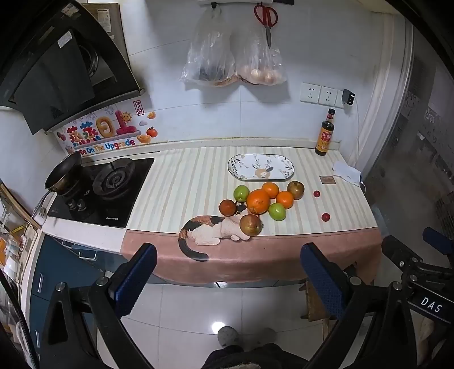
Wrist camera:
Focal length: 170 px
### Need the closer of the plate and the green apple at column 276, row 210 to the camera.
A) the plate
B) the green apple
B

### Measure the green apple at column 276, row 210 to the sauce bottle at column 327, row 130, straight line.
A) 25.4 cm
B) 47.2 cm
B

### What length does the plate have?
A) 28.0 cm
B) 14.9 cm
A

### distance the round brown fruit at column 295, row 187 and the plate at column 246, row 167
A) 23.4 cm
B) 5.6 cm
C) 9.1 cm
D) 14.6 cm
A

